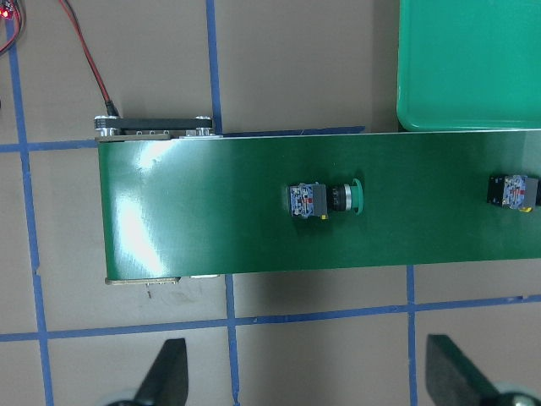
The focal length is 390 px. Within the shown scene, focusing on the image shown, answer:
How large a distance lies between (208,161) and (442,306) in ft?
1.202

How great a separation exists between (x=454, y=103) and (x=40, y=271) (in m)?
0.571

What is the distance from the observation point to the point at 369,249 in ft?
1.441

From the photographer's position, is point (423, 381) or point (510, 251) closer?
point (510, 251)

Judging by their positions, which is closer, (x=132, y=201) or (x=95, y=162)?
(x=132, y=201)

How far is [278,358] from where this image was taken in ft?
1.717

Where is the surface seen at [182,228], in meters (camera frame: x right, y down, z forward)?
(-0.099, 0.026, 0.427)

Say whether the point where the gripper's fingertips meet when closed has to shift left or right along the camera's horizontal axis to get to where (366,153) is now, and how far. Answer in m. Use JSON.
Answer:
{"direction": "right", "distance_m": 0.090}

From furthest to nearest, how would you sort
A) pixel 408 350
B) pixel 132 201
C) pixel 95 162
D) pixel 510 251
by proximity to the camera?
pixel 408 350, pixel 95 162, pixel 510 251, pixel 132 201

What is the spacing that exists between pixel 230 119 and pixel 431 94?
0.260 metres

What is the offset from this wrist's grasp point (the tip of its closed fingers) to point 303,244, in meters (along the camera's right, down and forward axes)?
(0.021, -0.014, 0.274)

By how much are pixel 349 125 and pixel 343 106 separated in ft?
0.084

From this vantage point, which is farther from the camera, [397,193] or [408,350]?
[408,350]

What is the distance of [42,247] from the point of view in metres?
0.495

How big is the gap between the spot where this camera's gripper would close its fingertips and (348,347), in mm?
401

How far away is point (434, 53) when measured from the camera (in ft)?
1.638

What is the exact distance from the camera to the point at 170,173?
16.63 inches

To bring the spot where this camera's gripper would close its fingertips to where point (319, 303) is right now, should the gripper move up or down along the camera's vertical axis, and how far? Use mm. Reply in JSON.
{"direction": "down", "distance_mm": 73}

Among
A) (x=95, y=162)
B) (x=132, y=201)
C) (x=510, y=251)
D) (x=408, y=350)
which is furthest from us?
(x=408, y=350)

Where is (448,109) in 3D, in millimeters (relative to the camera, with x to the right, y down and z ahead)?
(227, -123, 506)

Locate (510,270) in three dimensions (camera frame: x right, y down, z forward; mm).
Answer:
(322, 89, 531)

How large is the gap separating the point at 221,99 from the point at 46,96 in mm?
213

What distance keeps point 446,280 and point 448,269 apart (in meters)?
0.015

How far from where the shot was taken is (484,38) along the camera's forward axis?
0.500m

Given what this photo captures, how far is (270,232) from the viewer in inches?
17.00

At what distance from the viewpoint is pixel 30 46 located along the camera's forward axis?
473 mm

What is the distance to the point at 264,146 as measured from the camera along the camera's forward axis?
42.4cm
